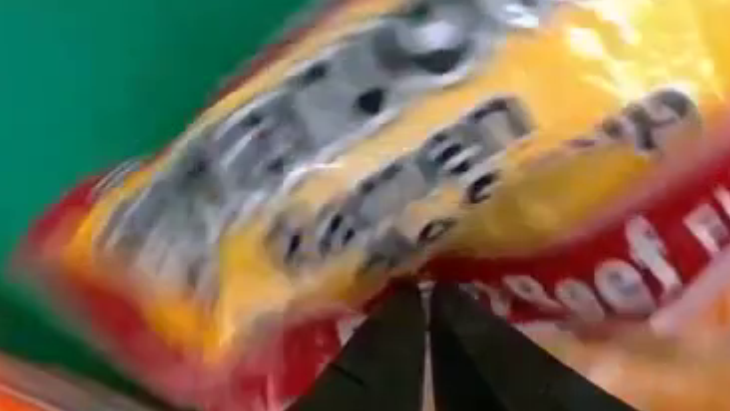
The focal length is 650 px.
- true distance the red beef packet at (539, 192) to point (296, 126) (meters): 0.039
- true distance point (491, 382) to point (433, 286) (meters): 0.037
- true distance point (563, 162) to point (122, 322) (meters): 0.084
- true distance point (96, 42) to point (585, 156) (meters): 0.100
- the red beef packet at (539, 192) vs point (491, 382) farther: red beef packet at (539, 192)
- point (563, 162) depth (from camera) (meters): 0.099
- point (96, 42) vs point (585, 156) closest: point (585, 156)
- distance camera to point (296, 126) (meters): 0.099
